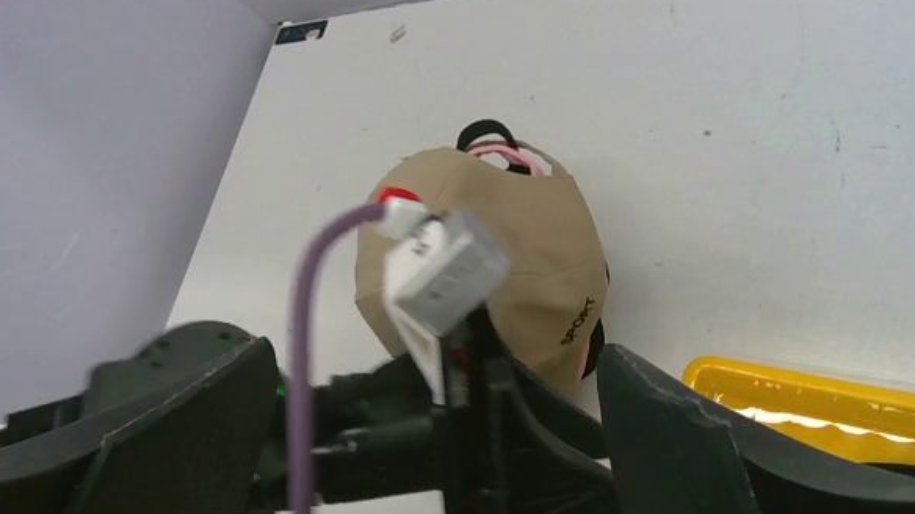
Q1. Sweeping your eyes across from the right edge, would the yellow tray at (856, 420) be seen after or before the midpoint?
A1. before

Q2. To close the horizontal gap between the tan cap at (546, 309) and the gripper by moving only the tan cap at (546, 309), should it be shifted right or left?
A2. left

Q3. With scissors working up from the picture's bottom, which of the black strap at (480, 129) or the tan cap at (546, 309) do they reach first?
A3. the tan cap

